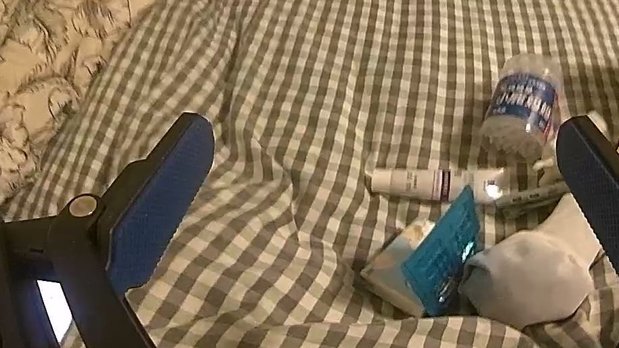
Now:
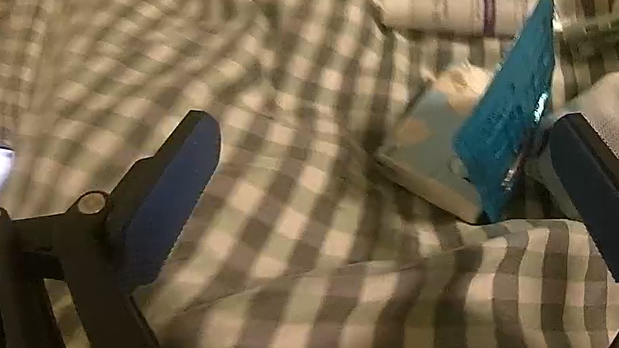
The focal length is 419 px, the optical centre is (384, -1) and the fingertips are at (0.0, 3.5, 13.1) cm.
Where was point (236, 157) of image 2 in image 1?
[277, 262]
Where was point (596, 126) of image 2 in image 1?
[498, 263]
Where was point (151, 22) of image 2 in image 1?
[212, 172]
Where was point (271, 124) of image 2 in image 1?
[297, 247]
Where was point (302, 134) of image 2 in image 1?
[316, 254]
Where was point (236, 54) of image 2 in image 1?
[276, 203]
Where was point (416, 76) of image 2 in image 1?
[392, 226]
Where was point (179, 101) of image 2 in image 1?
[246, 228]
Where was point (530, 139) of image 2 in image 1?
[459, 271]
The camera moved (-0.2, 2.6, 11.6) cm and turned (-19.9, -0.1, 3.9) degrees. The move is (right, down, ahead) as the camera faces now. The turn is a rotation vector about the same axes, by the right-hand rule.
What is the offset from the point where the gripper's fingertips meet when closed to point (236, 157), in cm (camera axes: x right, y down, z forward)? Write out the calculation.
Match in image 1: (277, 262)
Lens distortion: large, but it has little effect on this depth
Without the rotation = (277, 262) rotated by (19.9, 0.1, -3.9) degrees = (303, 95)
Parallax in x = 303 - 236 = 67 px
Pixels from centre = 303 - 384 = -81 px
Depth = (focal length × move right - pixels from centre × move ahead) / parallax = (419 × (-0.2) - (-81) × 11.6) / 67 = (-83.8 - (-939.6)) / 67 = 855.8 / 67 = 12.8 cm
Right of the camera ≈ -5.0 cm
Down from the camera ≈ 5.3 cm
Offset = (right, down, depth) - fingertips = (-5.0, 5.3, 12.8) - (0.0, 3.5, 13.1) = (-5.0, 1.8, -0.3) cm
If I closed now, would that point be between the fingertips? maybe
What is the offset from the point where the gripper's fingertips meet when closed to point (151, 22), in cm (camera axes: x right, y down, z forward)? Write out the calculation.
Match in image 1: (212, 172)
Lens distortion: large, but it has little effect on this depth
Without the rotation = (212, 172) rotated by (19.9, 0.1, -3.9) degrees = (233, 28)
Parallax in x = 233 - 151 = 82 px
Pixels from centre = 233 - 384 = -151 px
Depth = (focal length × move right - pixels from centre × move ahead) / parallax = (419 × (-0.2) - (-151) × 11.6) / 82 = (-83.8 - (-1751.6)) / 82 = 1667.8 / 82 = 20.3 cm
Right of the camera ≈ -12.7 cm
Down from the camera ≈ 1.2 cm
Offset = (right, down, depth) - fingertips = (-12.7, 1.2, 20.3) - (0.0, 3.5, 13.1) = (-12.7, -2.3, 7.2) cm
If I closed now, would that point be between the fingertips? no
